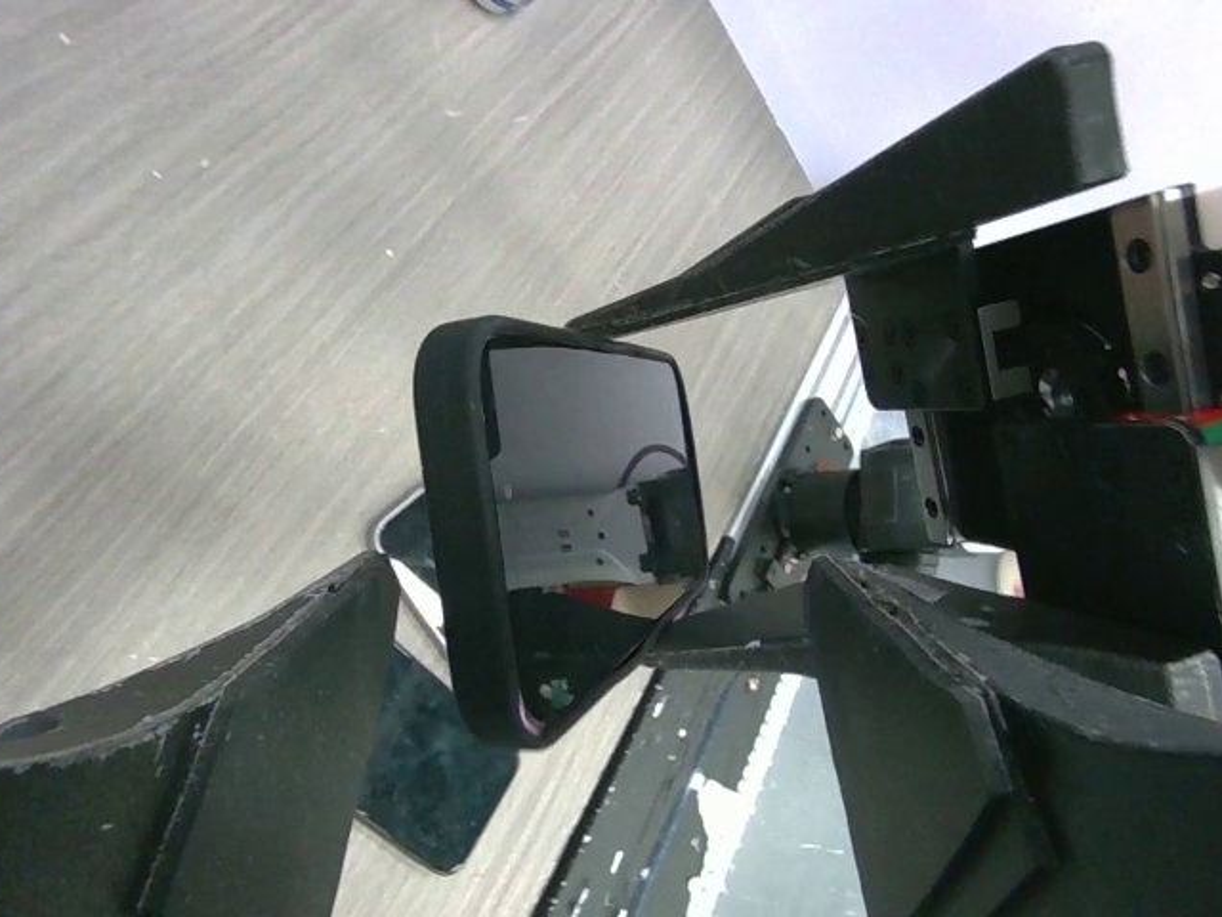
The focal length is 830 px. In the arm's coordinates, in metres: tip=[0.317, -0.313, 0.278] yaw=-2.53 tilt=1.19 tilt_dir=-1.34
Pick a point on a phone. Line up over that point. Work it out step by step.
Phone: pixel (440, 774)
Going straight down, the gripper lands at: (573, 564)
Error right in the picture ≈ 0.127 m, after correcting for the viewing angle (in raw pixels, the point is left of the landing spot)
Error up in the picture ≈ -0.093 m
Picture right, in the arm's axes = (cos(yaw), sin(yaw)) = (cos(-2.53), sin(-2.53)) = (-0.819, -0.574)
Picture up, in the arm's axes = (-sin(yaw), cos(yaw)) = (0.574, -0.819)
Move = error right × picture right + error up × picture up = 0.127 × (-0.819, -0.574) + (-0.093) × (0.574, -0.819) = (-0.157, 0.003) m
Target = tip + move = (0.317, -0.313) + (-0.157, 0.003) = (0.160, -0.310) m
Length of the move = √((-0.157)² + 0.003²) = 0.157 m
Lined up before the move (within 0.02 m)? 0.157 ≥ 0.02, so no
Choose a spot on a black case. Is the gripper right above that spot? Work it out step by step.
Black case: pixel (451, 419)
Going straight down, the gripper lands at: (573, 564)
Error right in the picture ≈ -0.034 m
Error up in the picture ≈ 0.021 m
Picture right, in the arm's axes = (cos(yaw), sin(yaw)) = (cos(-2.53), sin(-2.53)) = (-0.819, -0.574)
Picture up, in the arm's axes = (-sin(yaw), cos(yaw)) = (0.574, -0.819)
Move = error right × picture right + error up × picture up = -0.034 × (-0.819, -0.574) + 0.021 × (0.574, -0.819) = (0.040, 0.002) m
Target = tip + move = (0.317, -0.313) + (0.040, 0.002) = (0.357, -0.311) m
Length of the move = √(0.040² + 0.002²) = 0.040 m
Lined up (within 0.02 m)? 0.040 ≥ 0.02, so no
